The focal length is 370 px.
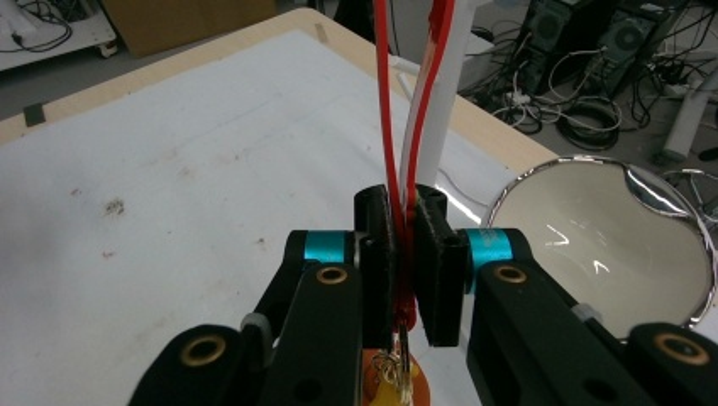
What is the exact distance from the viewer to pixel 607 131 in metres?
1.311

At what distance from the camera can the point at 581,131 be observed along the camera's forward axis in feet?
4.381

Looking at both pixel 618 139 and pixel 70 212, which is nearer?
pixel 70 212

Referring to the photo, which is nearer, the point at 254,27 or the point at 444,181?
the point at 444,181

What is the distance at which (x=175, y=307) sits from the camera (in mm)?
295

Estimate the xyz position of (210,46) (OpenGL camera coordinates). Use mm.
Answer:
(-226, 239, -560)

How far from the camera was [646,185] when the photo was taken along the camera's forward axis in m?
0.222

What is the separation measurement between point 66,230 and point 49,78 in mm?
1772

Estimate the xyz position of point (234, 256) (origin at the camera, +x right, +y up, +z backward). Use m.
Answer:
(-0.109, -0.047, -0.324)

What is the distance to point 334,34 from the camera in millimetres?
568

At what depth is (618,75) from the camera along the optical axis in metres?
1.331

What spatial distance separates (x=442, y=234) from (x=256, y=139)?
368 mm

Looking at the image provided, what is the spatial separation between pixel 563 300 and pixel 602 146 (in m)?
1.507

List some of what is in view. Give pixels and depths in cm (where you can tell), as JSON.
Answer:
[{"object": "red strap", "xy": [386, 119]}, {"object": "charm", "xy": [395, 381]}, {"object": "white post", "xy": [442, 109], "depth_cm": 27.4}]

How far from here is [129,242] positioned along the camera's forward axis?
0.334 metres

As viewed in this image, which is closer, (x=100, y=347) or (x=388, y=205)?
(x=388, y=205)

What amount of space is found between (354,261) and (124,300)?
0.975 ft

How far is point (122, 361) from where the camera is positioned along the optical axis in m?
0.270
